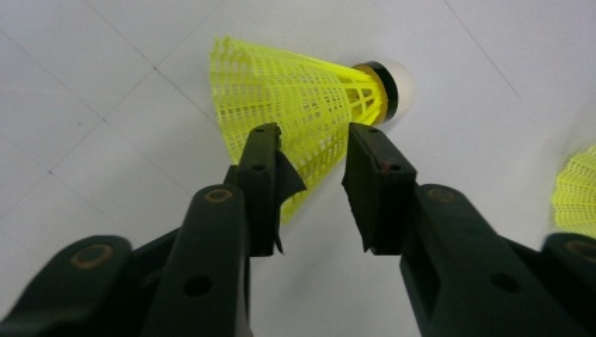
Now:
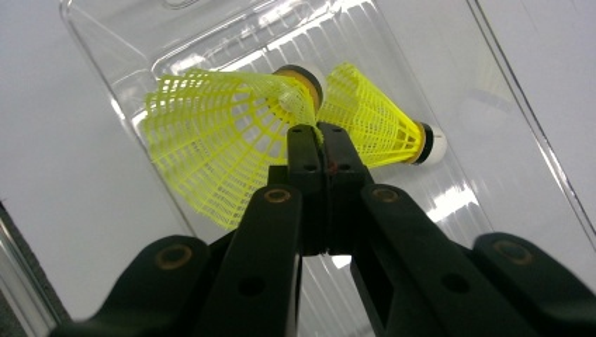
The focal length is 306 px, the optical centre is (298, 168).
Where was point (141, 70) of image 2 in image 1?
out of view
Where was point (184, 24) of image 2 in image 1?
out of view
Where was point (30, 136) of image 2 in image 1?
out of view
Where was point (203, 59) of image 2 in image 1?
out of view
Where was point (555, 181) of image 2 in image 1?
out of view
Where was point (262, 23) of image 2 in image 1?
out of view
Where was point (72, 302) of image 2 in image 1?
out of view
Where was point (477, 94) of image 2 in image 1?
out of view
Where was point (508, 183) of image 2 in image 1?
out of view
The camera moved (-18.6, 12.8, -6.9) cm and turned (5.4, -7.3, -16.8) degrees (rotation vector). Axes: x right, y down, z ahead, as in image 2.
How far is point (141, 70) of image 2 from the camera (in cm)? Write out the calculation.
Match in image 1: out of view, so can't triangulate
Depth ≈ 19.7 cm
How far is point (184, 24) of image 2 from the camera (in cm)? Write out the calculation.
Match in image 1: out of view, so can't triangulate
Depth ≈ 19.7 cm
